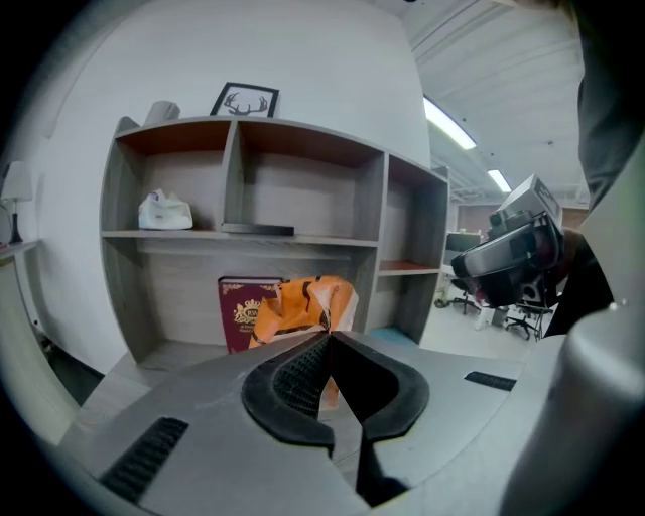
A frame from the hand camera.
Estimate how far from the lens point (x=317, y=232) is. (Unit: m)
0.406 m
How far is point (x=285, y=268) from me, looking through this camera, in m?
0.398 m
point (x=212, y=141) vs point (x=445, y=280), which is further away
point (x=445, y=280)
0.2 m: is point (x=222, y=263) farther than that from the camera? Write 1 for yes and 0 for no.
1
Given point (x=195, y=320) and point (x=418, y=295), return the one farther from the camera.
point (x=418, y=295)
